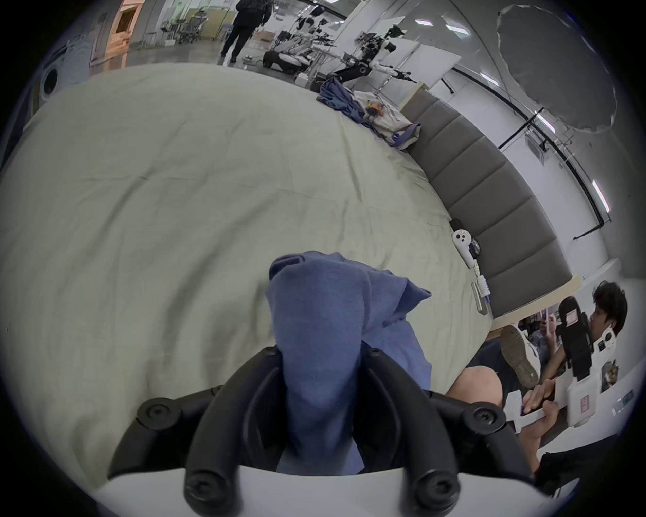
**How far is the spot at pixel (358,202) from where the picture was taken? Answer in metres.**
~0.34 meters.

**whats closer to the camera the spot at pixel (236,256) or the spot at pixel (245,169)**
The spot at pixel (236,256).

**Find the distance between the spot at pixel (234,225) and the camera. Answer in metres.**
~0.19 meters.

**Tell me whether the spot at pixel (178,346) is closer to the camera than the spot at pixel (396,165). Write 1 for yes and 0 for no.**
1

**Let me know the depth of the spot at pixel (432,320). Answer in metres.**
~0.29 meters.

